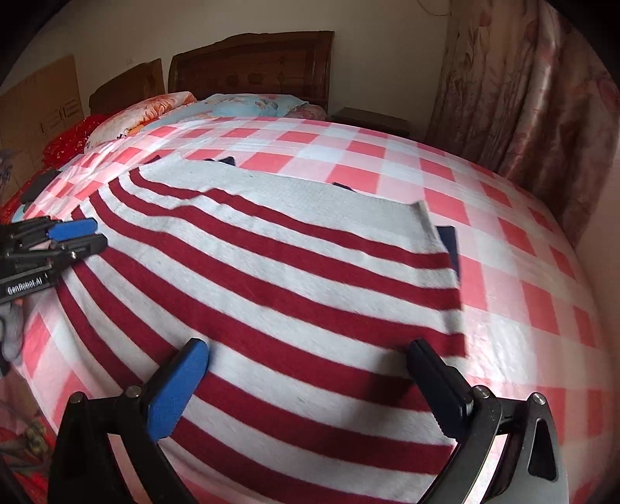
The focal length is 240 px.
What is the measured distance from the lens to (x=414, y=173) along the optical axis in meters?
0.281

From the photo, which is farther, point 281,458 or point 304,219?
point 304,219

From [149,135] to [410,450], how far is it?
64.1 centimetres

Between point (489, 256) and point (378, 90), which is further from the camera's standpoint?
point (378, 90)

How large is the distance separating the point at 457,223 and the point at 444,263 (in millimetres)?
98

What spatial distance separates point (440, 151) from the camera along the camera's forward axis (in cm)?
36.7

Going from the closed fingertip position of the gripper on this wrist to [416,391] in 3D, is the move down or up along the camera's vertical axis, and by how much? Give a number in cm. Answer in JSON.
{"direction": "down", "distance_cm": 2.3}

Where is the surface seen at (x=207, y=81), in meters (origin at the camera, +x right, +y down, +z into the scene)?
(-0.825, -1.549, 1.360)

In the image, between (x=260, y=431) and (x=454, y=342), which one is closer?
(x=260, y=431)

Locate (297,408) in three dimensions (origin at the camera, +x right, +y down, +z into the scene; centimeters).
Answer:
(-0.5, 6.2, 9.4)

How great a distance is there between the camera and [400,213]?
0.192 meters

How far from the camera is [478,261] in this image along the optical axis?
180 mm

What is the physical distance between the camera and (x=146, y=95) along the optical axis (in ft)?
4.886

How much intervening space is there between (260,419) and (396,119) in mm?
1741

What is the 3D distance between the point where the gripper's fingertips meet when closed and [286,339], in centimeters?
1.8

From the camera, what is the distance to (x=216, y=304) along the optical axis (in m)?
0.126

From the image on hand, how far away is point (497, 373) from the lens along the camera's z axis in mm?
115

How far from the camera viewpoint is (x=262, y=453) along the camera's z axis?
0.080 meters

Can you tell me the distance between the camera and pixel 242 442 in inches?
3.24

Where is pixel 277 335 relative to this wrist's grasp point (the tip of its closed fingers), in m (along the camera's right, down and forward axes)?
(-0.017, -0.004, -0.012)

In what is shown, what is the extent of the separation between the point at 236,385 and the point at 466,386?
9.9 cm

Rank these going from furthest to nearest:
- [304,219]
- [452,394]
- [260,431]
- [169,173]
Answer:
[169,173]
[304,219]
[260,431]
[452,394]

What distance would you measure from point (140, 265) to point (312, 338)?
126 mm

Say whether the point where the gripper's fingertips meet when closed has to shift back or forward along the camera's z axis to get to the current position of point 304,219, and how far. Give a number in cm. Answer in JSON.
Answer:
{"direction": "forward", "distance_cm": 4.6}

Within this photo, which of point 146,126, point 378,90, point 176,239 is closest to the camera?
point 176,239

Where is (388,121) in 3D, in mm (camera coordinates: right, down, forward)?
(510, -949, 1240)

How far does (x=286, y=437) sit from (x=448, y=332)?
0.341 feet
